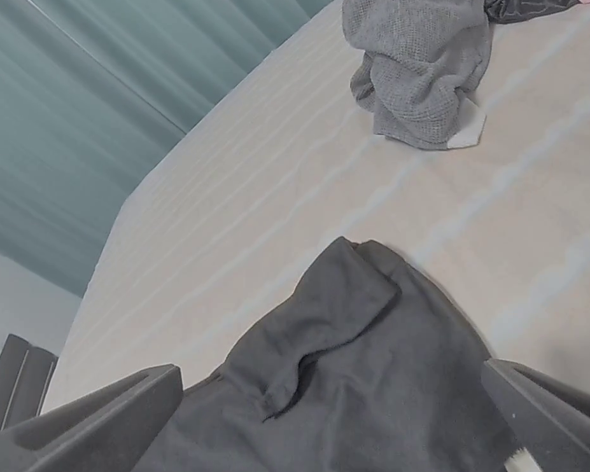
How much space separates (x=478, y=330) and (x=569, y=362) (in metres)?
0.05

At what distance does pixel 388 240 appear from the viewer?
24.7 cm

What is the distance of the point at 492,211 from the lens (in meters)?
0.20

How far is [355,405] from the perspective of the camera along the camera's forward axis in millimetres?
185

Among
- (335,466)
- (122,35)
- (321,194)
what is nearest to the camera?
(335,466)

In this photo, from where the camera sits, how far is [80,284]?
7.121 feet

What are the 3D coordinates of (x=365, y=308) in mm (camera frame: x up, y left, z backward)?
(-46, -44, -204)

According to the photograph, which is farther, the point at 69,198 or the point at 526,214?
the point at 69,198

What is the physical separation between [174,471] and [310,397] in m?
0.17

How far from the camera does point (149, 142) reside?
4.988 feet

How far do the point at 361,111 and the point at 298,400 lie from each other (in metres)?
0.32

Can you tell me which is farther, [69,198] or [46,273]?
[46,273]

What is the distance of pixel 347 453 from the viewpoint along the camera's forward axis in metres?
0.17

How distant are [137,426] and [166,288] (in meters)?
0.46

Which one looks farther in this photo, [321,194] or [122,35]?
[122,35]

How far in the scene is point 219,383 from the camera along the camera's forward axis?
28.1cm

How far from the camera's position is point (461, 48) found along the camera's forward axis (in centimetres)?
25.8

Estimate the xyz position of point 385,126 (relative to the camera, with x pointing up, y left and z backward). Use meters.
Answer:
(0.098, -0.081, -0.279)

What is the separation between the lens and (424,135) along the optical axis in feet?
0.80

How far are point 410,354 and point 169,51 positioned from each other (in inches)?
58.68

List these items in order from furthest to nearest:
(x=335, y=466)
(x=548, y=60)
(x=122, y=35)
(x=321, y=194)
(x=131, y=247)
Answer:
(x=122, y=35), (x=131, y=247), (x=321, y=194), (x=548, y=60), (x=335, y=466)

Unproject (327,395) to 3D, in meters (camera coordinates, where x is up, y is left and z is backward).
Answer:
(-0.103, -0.020, -0.202)

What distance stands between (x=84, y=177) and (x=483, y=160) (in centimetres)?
190.1
